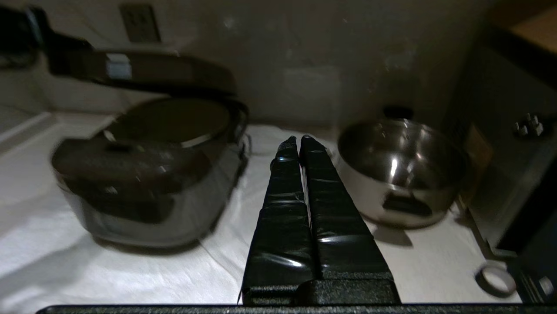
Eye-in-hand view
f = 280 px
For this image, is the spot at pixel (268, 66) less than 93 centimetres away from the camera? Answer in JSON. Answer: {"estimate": true}
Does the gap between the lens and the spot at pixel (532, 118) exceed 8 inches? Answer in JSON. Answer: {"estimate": true}
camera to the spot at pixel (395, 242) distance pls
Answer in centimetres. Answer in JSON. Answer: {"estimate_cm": 50.8}
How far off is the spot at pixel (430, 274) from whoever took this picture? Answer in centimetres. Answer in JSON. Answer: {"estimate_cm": 45.3}
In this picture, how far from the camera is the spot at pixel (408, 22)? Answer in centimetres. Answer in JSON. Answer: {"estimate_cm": 59.6}
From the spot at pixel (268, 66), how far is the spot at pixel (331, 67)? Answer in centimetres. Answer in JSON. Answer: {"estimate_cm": 15.7}
